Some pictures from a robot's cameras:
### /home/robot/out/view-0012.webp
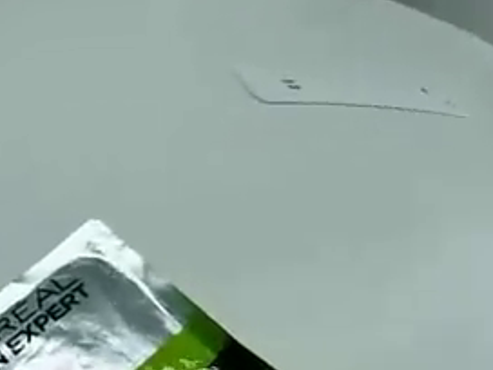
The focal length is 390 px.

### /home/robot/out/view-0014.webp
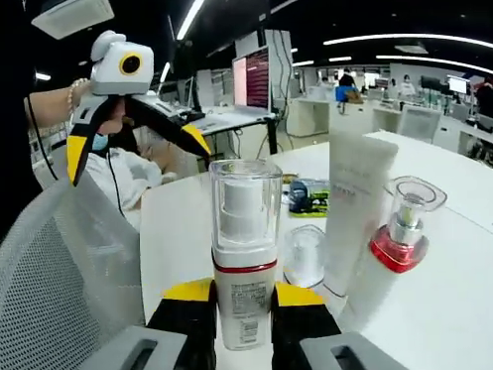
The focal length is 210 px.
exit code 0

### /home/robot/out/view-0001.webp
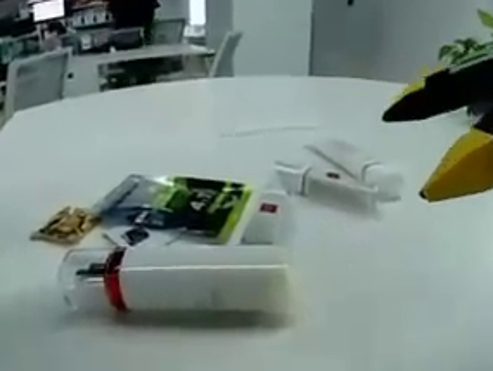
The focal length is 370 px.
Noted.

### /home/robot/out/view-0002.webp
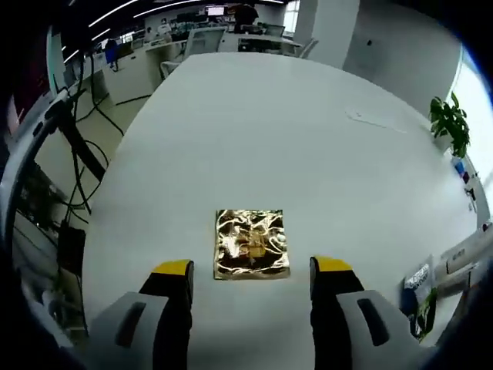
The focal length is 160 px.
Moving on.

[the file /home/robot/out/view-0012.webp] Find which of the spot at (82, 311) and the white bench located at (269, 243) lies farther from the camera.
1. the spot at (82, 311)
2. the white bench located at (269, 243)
2
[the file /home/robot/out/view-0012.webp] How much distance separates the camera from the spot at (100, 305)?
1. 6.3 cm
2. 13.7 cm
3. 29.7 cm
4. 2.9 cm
2
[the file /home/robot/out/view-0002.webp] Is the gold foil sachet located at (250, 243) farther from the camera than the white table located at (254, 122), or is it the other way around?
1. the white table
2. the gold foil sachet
1
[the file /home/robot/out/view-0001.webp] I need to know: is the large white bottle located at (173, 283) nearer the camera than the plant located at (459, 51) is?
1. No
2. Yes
2
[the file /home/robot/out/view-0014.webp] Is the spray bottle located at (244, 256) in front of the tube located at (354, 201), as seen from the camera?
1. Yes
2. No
1
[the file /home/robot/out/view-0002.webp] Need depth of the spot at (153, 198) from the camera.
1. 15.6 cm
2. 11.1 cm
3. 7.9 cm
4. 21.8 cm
1
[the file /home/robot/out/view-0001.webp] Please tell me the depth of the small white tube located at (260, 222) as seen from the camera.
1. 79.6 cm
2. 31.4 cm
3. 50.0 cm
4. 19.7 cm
2
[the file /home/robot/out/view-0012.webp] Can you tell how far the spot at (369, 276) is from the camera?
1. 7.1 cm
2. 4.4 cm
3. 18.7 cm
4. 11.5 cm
3
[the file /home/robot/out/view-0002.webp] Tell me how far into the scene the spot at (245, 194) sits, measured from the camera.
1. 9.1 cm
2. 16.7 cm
2
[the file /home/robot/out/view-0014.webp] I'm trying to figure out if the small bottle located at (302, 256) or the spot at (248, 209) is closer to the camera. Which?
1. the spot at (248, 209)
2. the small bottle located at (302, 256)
1
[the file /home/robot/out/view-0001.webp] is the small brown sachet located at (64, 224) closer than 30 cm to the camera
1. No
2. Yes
1
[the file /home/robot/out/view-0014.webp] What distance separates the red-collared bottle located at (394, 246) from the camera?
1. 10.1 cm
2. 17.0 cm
1
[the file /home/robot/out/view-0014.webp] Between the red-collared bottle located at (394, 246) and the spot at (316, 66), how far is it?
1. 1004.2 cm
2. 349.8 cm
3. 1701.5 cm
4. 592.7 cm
4
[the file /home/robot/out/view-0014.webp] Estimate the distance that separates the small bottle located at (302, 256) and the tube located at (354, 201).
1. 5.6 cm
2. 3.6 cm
1
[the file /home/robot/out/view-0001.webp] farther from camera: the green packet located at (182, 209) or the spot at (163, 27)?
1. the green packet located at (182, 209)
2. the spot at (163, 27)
2
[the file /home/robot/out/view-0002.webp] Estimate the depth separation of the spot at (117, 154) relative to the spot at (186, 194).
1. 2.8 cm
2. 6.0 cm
1
